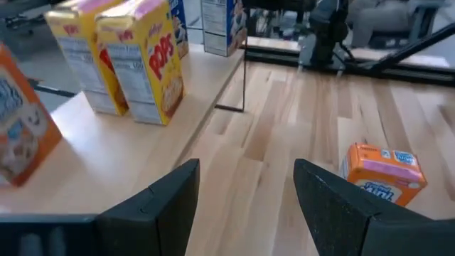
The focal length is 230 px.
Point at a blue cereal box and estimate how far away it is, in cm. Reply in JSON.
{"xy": [223, 11], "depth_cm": 30.4}
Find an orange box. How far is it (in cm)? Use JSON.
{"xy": [382, 170], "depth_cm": 25.7}
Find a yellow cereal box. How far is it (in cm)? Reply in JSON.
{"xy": [70, 18], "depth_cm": 21.2}
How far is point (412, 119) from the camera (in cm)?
50.4
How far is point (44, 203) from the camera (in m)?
0.206
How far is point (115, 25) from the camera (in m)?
0.201
